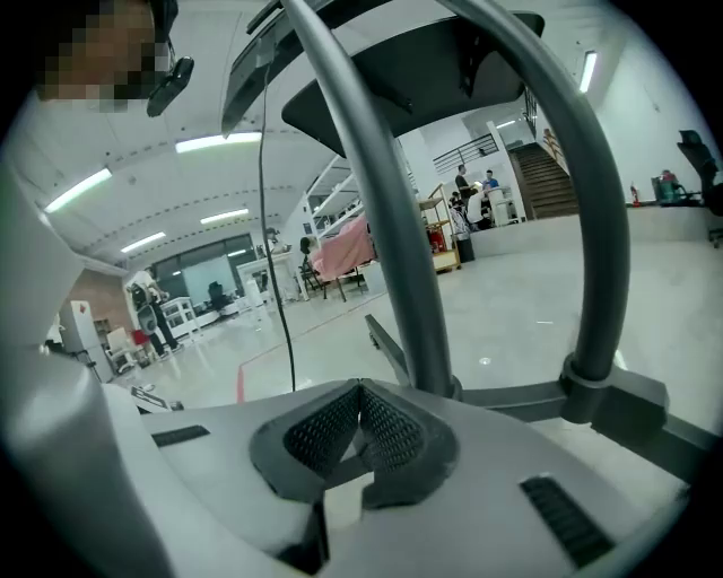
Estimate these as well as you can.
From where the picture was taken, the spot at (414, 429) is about 0.06 m away.
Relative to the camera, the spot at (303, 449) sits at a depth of 0.06 m.
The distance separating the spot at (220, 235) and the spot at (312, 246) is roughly 3.08 m.
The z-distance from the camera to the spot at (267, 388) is 0.52 m.
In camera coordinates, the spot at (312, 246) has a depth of 5.90 m.
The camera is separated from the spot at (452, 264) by 1.44 m.
